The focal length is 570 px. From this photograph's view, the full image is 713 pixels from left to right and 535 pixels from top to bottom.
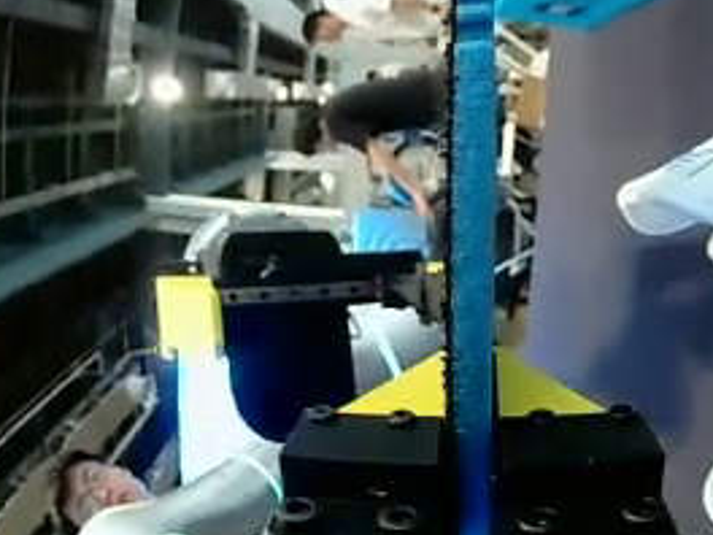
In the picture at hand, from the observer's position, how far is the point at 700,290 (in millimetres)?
389

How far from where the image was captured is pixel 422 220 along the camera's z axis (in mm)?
3212

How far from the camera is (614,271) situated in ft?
1.901

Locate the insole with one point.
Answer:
(463, 185)

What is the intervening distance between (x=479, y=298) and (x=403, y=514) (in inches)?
1.40

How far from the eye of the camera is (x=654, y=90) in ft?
1.527

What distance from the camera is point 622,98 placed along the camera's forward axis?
546 mm

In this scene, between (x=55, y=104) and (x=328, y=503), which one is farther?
(x=55, y=104)

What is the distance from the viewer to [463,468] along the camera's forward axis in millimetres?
93

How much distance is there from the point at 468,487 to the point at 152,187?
7.863 meters

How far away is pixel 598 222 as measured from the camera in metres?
0.636

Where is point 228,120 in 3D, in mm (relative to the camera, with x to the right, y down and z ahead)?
(-1896, -2027, 7881)

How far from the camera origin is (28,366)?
5354 millimetres

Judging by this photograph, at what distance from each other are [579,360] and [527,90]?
1.770m

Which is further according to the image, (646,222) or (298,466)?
(646,222)

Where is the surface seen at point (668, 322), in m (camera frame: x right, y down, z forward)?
(0.268, 0.059, 0.446)

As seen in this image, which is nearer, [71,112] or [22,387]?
[22,387]

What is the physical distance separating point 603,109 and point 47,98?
20.493 feet
